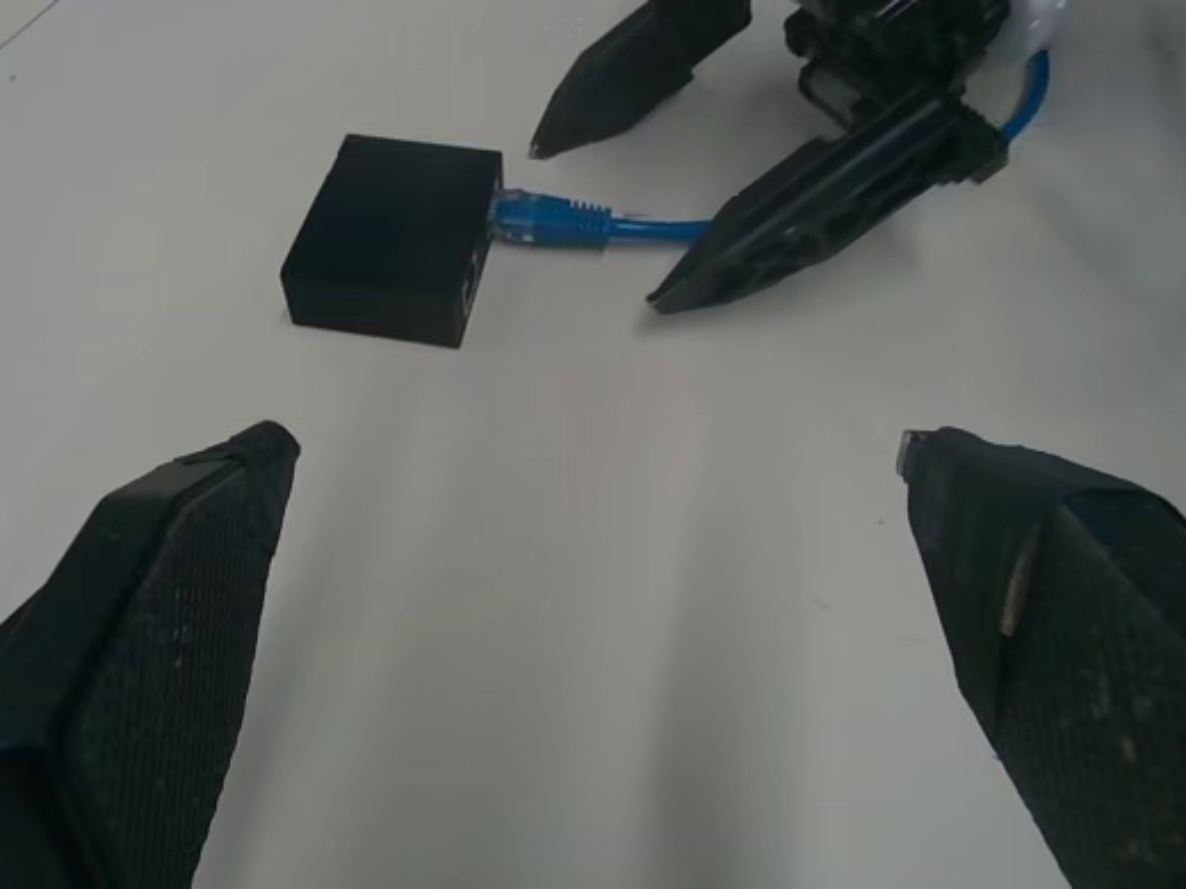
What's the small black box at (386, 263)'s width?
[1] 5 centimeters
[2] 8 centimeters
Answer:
1
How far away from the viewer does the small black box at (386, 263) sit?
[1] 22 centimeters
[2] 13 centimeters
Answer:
1
